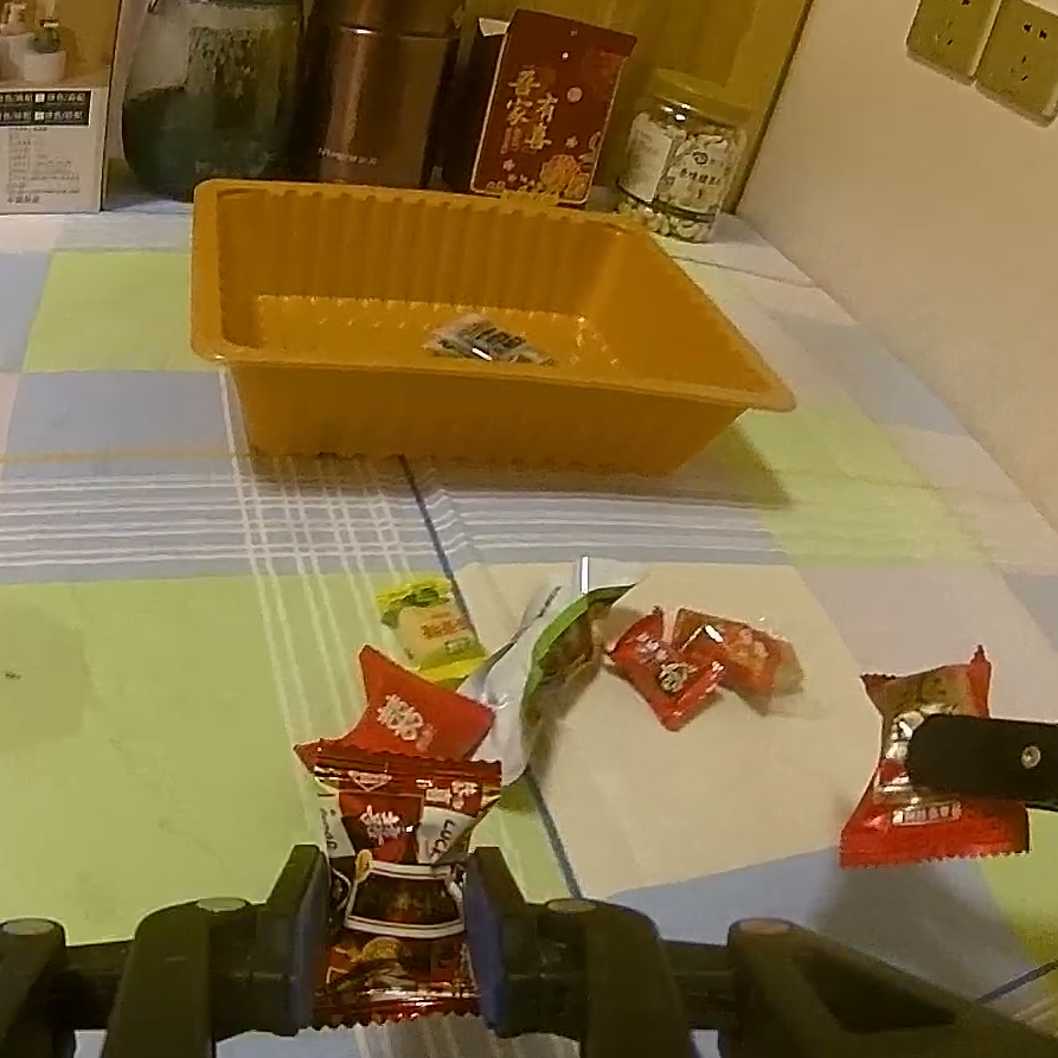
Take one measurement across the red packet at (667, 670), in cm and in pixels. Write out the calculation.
True span ≈ 3.9 cm
Opposite edges: (627, 630), (702, 705)
Span in the image = √((702 - 627)² + (705 - 630)²) = 106 px
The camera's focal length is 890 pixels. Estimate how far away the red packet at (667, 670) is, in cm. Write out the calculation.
Distance from the camera = focal length · true span / span in the image = 890 · 3.9 / 106 = 32.7 cm
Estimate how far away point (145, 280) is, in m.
0.47
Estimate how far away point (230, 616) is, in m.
0.31
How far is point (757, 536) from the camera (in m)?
0.41
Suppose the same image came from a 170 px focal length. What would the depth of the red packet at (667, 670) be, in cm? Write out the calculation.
Distance from the camera = focal length · true span / span in the image = 170 · 3.9 / 106 = 6.3 cm
